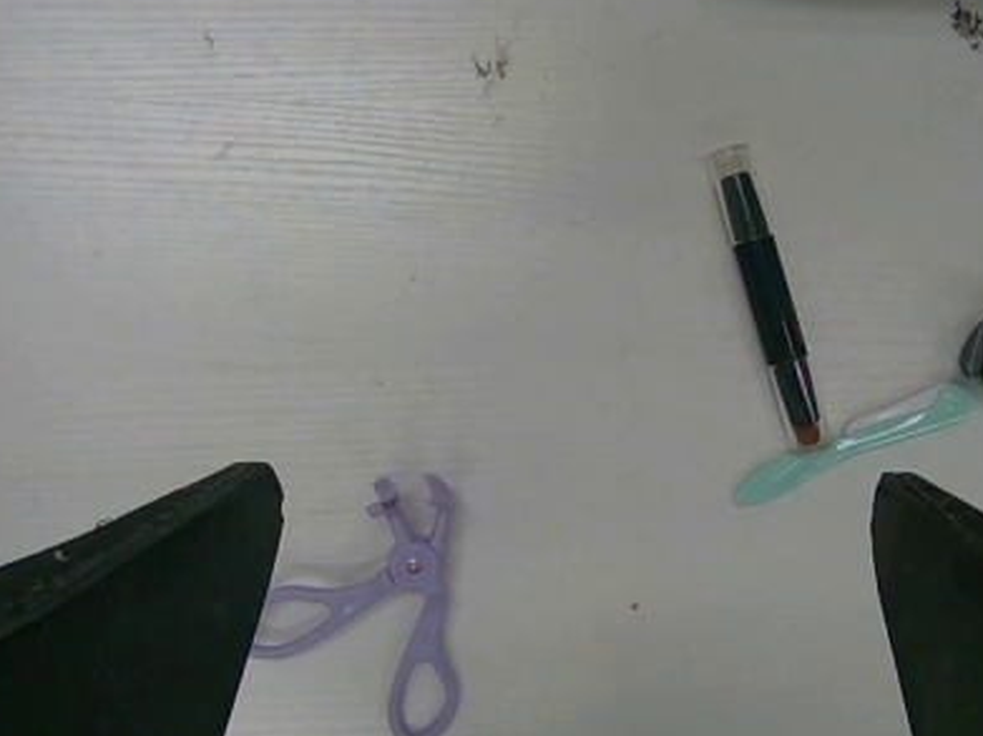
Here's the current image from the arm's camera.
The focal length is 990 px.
1. To land on the mint stick seen at 856,443, should the black stick seen at 768,295 move up or down on screen?
Options: down | up
down
2. How should the gripper move laterally to line up with the black stick seen at 768,295: to the right or to the left?
Options: left | right
right
3. Please indicate whether the robot's gripper is to the left or right of the mint stick seen at 856,443 in the image.
Options: right | left
left
